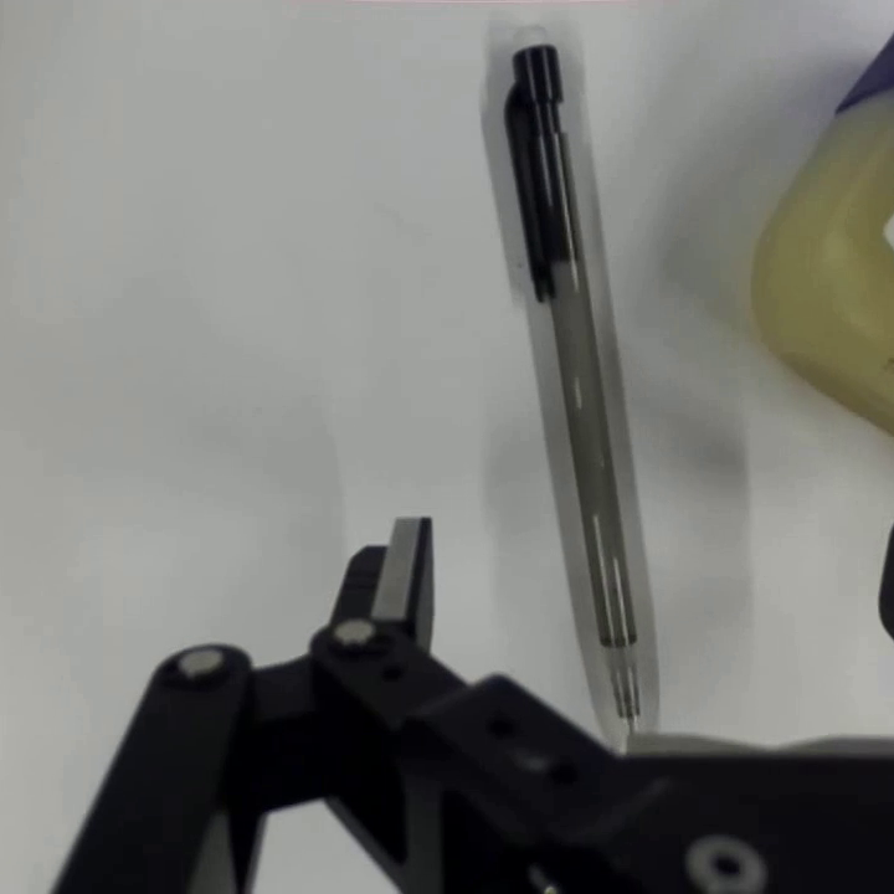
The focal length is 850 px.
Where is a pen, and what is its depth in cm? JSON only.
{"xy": [541, 165], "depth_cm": 16.5}
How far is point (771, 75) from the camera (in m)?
0.168
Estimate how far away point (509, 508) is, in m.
0.179
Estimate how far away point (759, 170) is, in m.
0.171
